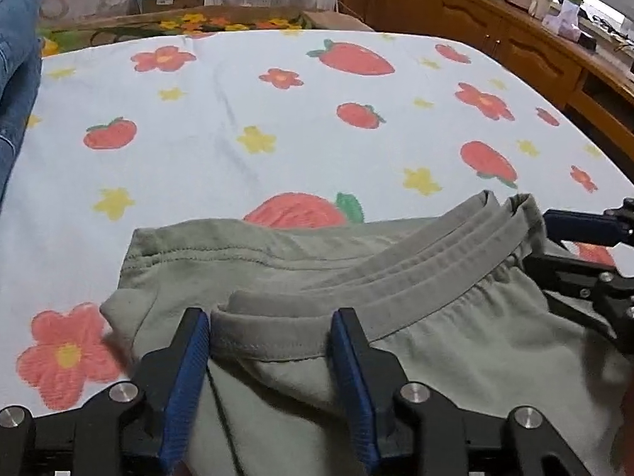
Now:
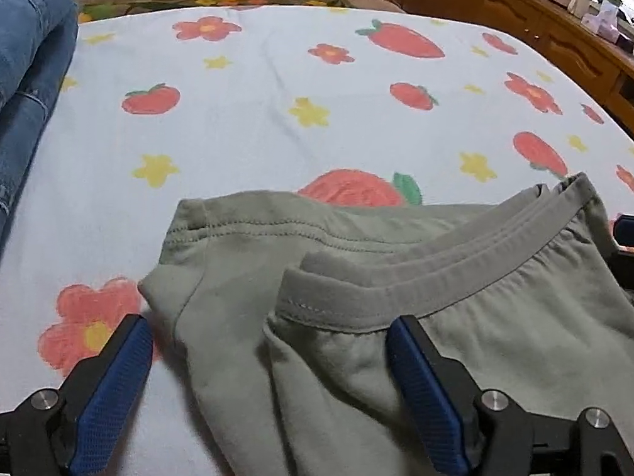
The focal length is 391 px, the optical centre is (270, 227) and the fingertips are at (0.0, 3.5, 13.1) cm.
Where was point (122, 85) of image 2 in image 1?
[83, 120]
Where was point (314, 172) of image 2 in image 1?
[260, 197]
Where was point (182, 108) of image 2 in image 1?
[138, 141]
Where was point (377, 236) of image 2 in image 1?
[318, 254]
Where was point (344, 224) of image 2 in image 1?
[286, 245]
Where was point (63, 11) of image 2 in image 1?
[27, 51]
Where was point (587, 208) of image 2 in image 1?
[533, 231]
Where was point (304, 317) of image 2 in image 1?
[248, 335]
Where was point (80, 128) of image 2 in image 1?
[46, 164]
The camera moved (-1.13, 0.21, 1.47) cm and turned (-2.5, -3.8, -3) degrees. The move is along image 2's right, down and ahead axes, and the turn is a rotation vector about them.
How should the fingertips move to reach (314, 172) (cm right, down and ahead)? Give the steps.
Match in image 1: (260, 197)
Lens distortion: small
With the camera's turn undone = (260, 197) rotated by (2.5, 3.8, 3) degrees = (288, 180)
Disparity in x = 288 - 314 = -26 px
Pixels from centre = 288 - 270 = 18 px
Depth = (focal length * move right - pixels from centre * move ahead) / disparity = (391 * (-1.13) - 18 * 1.47) / (-26) = (-441.83 - 26.46) / (-26) = -468.29 / (-26) = 18.0 cm
Right of the camera = (x - centre x) * depth / focal length = (314 - 270) * 18.0 / 391 = 2.0 cm
Down from the camera = (y - centre y) * depth / focal length = (172 - 227) * 18.0 / 391 = -2.5 cm
From the fingertips = (right, down, depth) - fingertips = (2.0, -2.5, 18.0) - (0.0, 3.5, 13.1) = (2.0, -6.0, 4.9) cm
Between the fingers? no
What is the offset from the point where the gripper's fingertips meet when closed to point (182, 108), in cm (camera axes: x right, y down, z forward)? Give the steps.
Match in image 1: (138, 141)
Lens distortion: too large to triangulate
Estimated depth: about 20.3 cm
Right of the camera: about -4.8 cm
Down from the camera: about -6.5 cm
From the fingertips = (right, down, depth) - fingertips = (-4.8, -6.5, 20.3) - (0.0, 3.5, 13.1) = (-4.8, -10.0, 7.2) cm
Between the fingers? no
